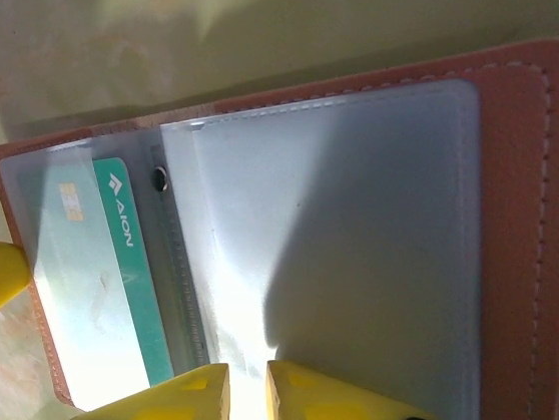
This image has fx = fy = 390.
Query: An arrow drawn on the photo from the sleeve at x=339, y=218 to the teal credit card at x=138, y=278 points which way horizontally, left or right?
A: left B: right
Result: A
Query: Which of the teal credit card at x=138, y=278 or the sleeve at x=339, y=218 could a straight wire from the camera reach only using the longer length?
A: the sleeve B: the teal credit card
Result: B
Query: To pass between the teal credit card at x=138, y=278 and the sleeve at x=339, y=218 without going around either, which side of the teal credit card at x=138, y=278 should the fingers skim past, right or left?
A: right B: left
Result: A
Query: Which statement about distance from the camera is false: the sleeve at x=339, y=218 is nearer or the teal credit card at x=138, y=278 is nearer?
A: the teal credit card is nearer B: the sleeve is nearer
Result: A
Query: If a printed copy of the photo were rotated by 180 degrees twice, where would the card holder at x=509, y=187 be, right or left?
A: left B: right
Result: B
